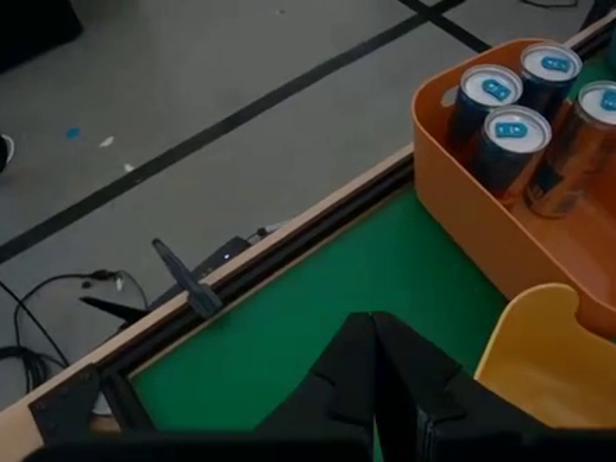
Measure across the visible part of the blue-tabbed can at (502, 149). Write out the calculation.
Real span ≈ 5.0 cm
Edge pixels: (480, 138), (535, 166)
Span in the image = √((535 - 480)² + (166 - 138)²) = 62 px
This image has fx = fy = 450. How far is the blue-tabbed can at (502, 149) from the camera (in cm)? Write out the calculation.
Depth = focal length · real span / span in the image = 450 · 5.0 / 62 = 36.3 cm
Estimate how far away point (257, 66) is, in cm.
190.9
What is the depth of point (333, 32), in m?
2.015
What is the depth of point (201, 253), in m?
1.456
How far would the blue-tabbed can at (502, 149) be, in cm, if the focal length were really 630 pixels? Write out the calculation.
Depth = focal length · real span / span in the image = 630 · 5.0 / 62 = 50.8 cm
